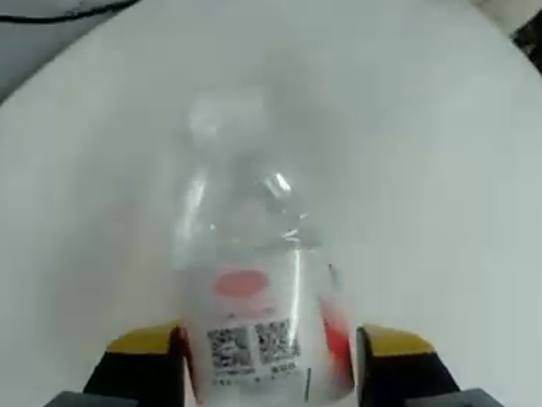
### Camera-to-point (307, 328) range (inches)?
3.3

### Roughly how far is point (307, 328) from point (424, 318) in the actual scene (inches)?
3.6

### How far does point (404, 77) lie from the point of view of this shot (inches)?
7.0

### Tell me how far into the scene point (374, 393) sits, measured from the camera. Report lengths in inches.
2.6

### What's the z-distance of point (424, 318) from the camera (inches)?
5.4

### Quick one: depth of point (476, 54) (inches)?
8.1

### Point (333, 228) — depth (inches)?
5.7

